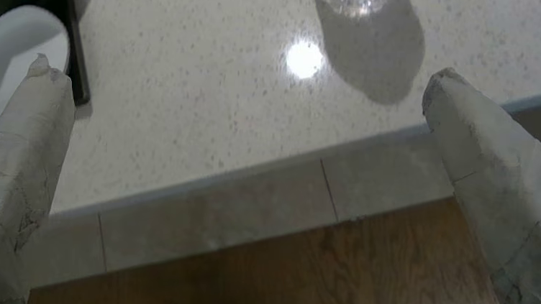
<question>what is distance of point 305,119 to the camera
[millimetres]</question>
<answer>Approx. 334 mm</answer>
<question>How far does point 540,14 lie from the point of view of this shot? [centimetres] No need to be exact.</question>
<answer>Approx. 33 cm</answer>
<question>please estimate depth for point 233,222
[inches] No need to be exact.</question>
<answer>Approx. 48 in</answer>
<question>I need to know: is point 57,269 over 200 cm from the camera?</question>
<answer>No</answer>
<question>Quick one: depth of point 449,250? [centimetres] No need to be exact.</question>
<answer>Approx. 116 cm</answer>
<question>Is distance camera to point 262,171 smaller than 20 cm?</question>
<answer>No</answer>
